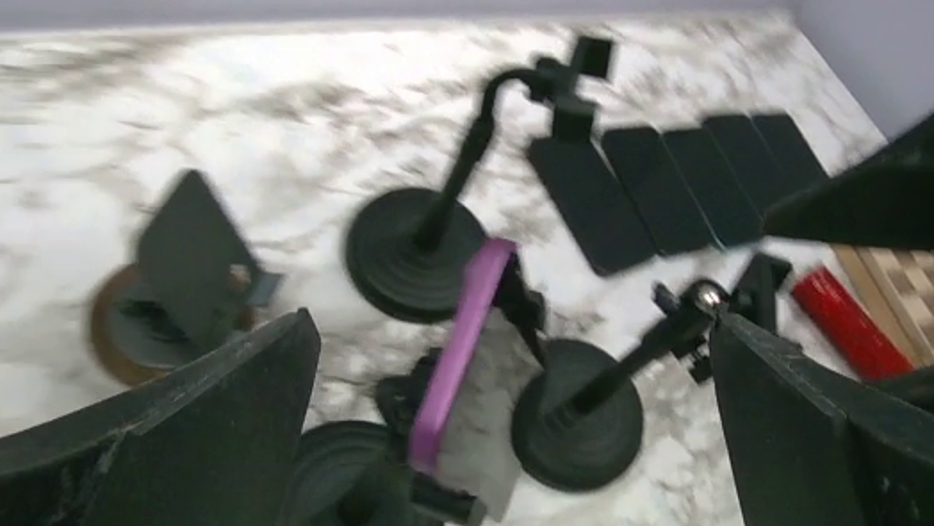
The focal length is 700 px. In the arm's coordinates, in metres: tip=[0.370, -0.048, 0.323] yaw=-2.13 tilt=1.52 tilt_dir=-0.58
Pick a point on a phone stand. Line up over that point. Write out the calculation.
Phone stand: pixel (193, 289)
Going straight down, the gripper lands at: (446, 414)
Error right in the image ≈ -0.093 m
Error up in the image ≈ 0.124 m
Image right, in the arm's axes = (cos(yaw), sin(yaw)) = (cos(-2.13), sin(-2.13)) = (-0.531, -0.848)
Image up, in the arm's axes = (-sin(yaw), cos(yaw)) = (0.848, -0.531)
Move = error right * image right + error up * image up = -0.093 * (-0.531, -0.848) + 0.124 * (0.848, -0.531) = (0.155, 0.013) m
Target = tip + move = (0.370, -0.048) + (0.155, 0.013) = (0.525, -0.035) m
Distance to move = sqrt(0.155^2 + 0.013^2) = 0.156 m
Lined up already (within 0.02 m)? 0.156 >= 0.02, so no
